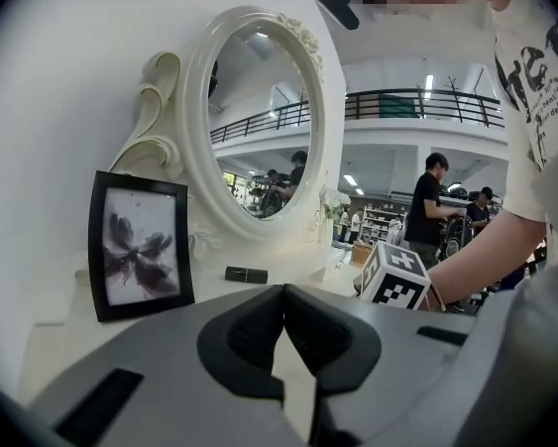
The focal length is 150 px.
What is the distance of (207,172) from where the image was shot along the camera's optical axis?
0.687 ft

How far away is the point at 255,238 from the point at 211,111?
267 mm

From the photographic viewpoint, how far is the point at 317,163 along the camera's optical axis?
54.0cm

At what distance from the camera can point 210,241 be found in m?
0.256

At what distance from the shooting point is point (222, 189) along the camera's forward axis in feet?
0.777

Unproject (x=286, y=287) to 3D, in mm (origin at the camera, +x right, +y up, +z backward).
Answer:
(5, -45, -102)

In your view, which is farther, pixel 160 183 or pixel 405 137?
pixel 405 137

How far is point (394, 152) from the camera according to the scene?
8.072 feet

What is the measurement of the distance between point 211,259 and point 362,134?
3.155 m

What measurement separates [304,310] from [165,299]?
0.162 meters

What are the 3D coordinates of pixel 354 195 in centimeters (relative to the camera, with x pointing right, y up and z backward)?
(268.8, 97.1, -494.0)

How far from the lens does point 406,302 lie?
0.126 metres

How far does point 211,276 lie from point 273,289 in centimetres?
19.1

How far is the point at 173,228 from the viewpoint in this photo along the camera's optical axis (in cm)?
16.6

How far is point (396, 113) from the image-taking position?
2.026 m

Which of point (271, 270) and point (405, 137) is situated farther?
point (405, 137)

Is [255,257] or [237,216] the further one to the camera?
[255,257]

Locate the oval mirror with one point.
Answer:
(270, 119)
